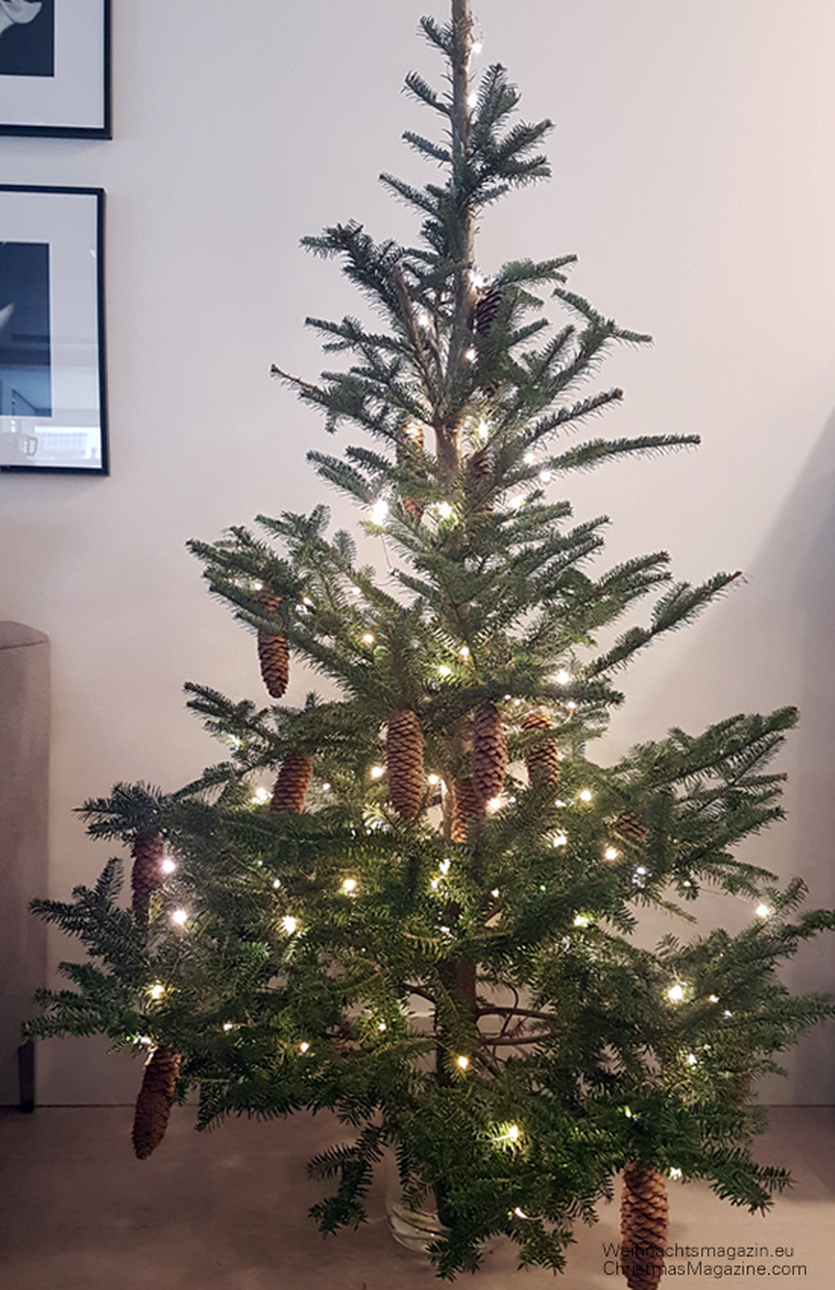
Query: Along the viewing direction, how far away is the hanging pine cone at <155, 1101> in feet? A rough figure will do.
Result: About 6ft.
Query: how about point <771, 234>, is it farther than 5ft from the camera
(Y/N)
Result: Y.
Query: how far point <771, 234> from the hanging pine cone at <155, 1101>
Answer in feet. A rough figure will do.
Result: About 5ft.
